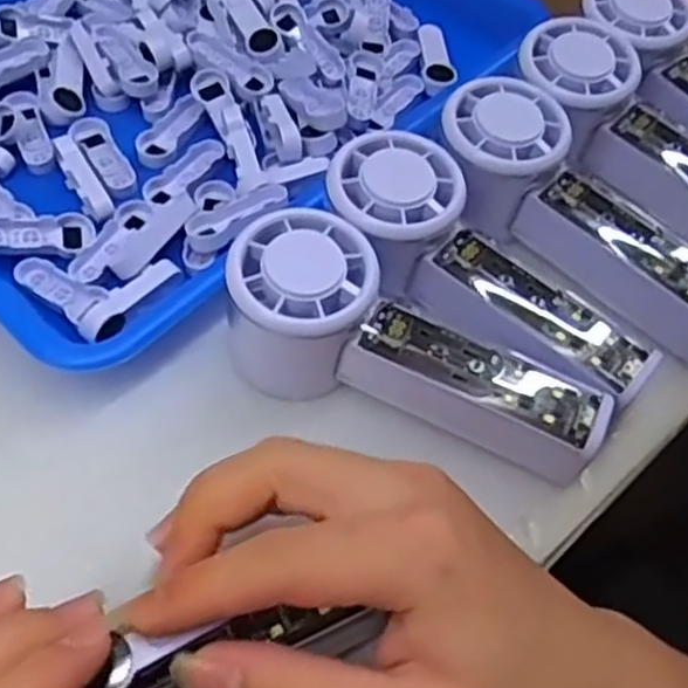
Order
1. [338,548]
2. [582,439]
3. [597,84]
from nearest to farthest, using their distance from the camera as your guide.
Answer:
[338,548], [582,439], [597,84]

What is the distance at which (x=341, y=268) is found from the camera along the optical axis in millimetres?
314

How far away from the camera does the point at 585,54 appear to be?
39.2cm

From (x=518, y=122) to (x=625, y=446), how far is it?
146 mm

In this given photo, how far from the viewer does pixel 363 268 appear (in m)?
0.319

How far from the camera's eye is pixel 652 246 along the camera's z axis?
0.356 meters

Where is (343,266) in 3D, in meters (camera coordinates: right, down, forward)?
(0.000, -0.030, 0.314)

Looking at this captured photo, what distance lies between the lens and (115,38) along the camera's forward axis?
1.418 feet

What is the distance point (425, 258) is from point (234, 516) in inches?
5.58

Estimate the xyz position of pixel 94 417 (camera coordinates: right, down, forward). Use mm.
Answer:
(-101, 29, 341)

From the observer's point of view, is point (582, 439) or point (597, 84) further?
point (597, 84)

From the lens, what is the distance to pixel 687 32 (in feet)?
1.359

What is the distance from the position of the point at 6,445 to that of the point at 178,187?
5.60 inches

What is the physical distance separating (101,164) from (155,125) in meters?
0.033

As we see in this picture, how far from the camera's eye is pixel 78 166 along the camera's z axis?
389mm

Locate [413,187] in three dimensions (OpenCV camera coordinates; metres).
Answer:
(0.028, -0.064, 0.339)

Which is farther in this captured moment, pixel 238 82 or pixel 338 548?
pixel 238 82

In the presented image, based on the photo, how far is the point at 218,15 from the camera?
44.2 cm

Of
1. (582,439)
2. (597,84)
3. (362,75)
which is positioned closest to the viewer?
(582,439)

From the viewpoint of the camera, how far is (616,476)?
1.106ft

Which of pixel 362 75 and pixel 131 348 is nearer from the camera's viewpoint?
pixel 131 348

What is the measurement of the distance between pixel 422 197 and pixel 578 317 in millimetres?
79

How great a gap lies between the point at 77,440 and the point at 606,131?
0.908 feet
